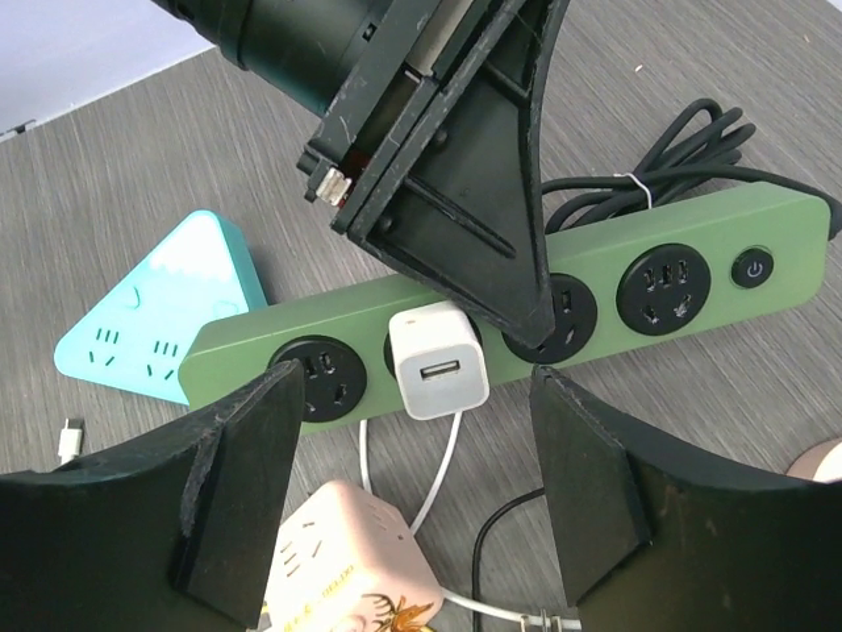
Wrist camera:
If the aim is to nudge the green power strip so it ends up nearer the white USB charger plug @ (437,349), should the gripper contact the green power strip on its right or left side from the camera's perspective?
Right

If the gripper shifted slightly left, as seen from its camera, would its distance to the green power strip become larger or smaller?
Larger

